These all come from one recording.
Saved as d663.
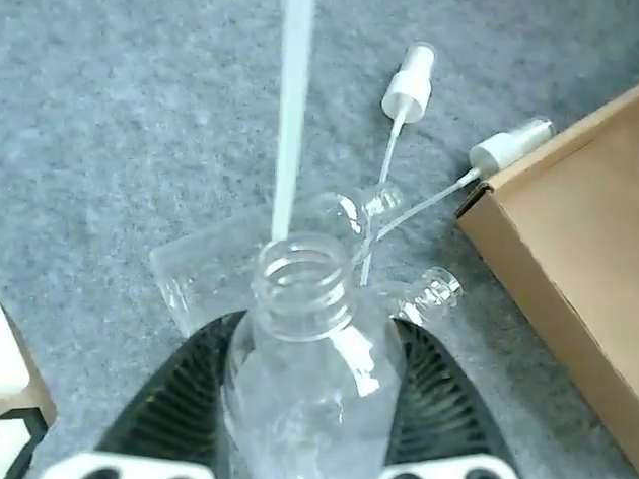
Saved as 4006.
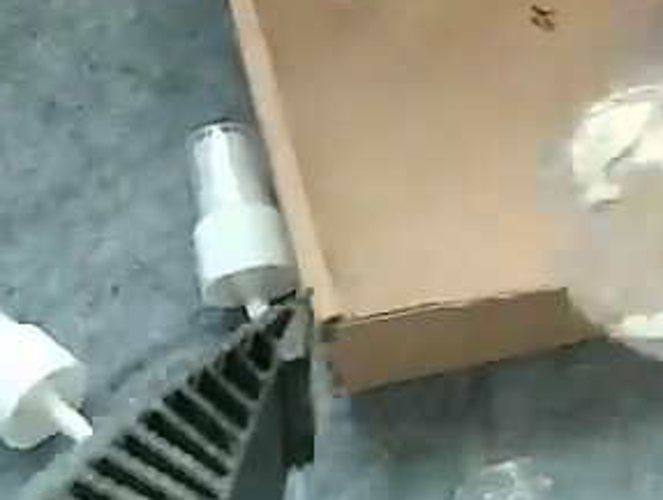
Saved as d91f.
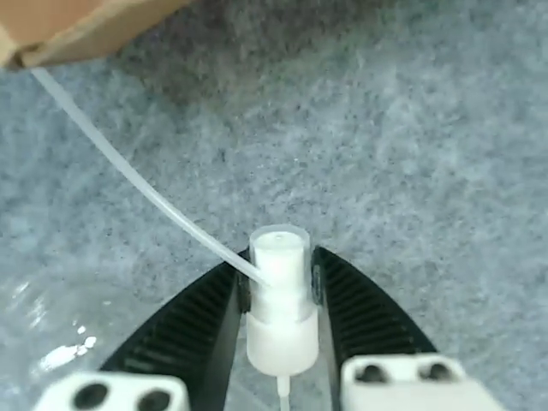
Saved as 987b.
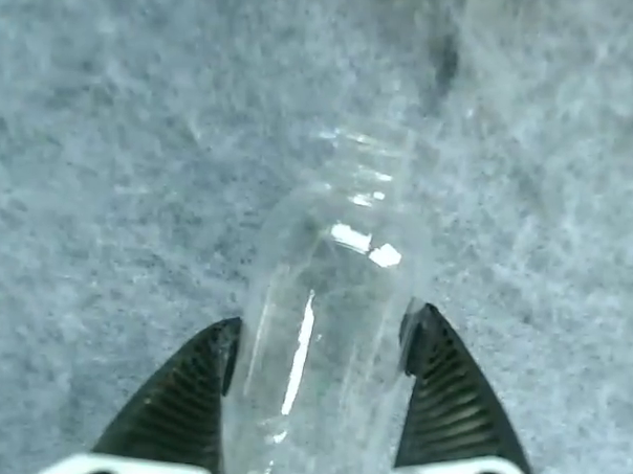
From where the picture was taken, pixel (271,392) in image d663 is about 11 centimetres away.
